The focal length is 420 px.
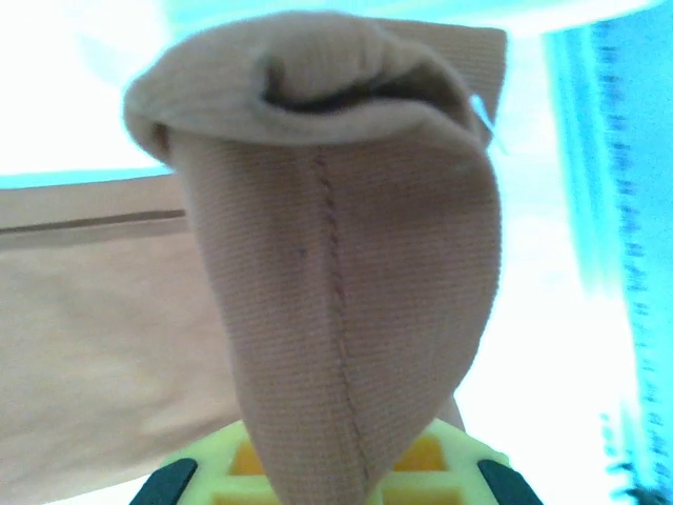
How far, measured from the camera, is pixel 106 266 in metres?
0.333

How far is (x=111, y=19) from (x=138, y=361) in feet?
0.878

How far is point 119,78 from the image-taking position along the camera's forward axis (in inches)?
12.21

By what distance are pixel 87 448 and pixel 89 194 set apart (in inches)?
8.69

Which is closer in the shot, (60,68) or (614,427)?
(60,68)

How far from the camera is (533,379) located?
14.50 inches

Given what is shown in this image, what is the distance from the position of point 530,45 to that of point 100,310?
40.5 cm

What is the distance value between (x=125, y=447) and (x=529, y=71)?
46.2 centimetres

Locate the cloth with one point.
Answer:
(337,264)

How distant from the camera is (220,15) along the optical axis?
0.304 metres

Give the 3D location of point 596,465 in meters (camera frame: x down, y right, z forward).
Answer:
(0.197, 0.246, 0.387)

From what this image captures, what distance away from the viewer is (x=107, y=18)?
0.303 m

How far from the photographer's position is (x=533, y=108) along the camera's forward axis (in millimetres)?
330

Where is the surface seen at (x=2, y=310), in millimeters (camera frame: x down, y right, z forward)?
(44, -273, 334)

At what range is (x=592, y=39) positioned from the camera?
0.324 m

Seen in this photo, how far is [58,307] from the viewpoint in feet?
1.102
